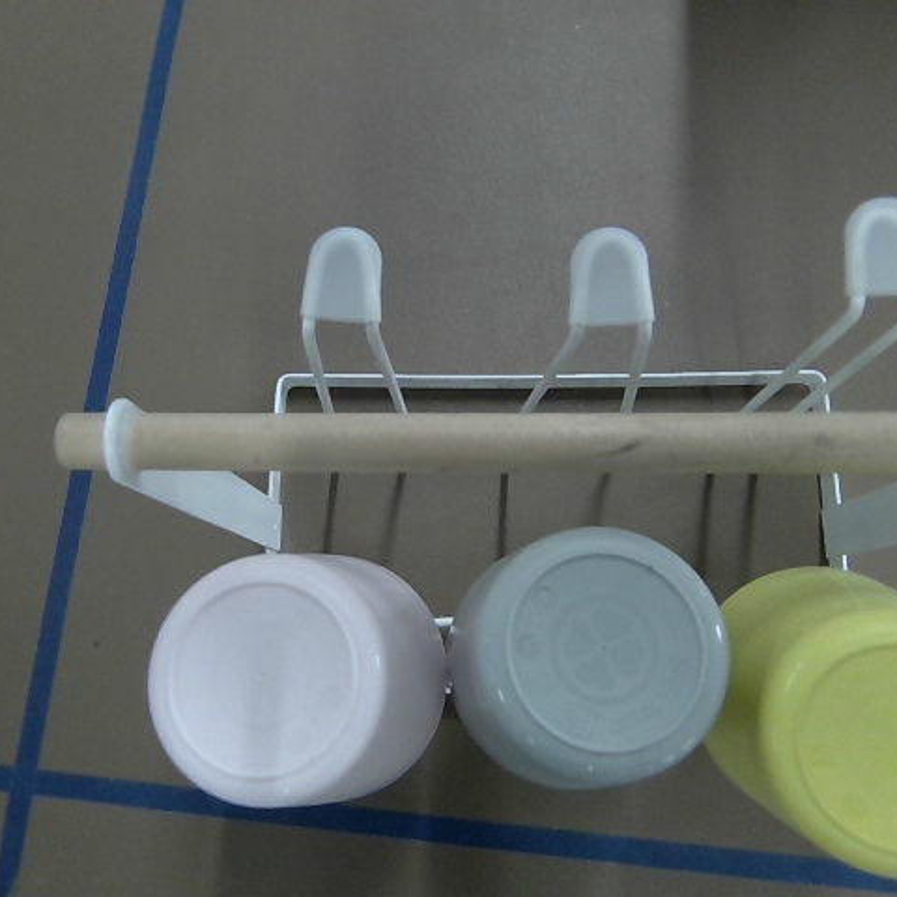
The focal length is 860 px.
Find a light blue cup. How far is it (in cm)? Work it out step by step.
Position in the image: (587, 643)
Opposite edges: (571, 532), (607, 785)
Apparent size = sqrt((607 - 571)^2 + (785 - 532)^2) = 256 px
True size ≈ 5.6 cm
Distance from the camera = focal length * true size / apparent size = 860 * 5.6 / 256 = 18.8 cm
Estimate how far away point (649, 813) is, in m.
0.332
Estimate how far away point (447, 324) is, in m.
0.383
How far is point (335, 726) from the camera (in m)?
0.194
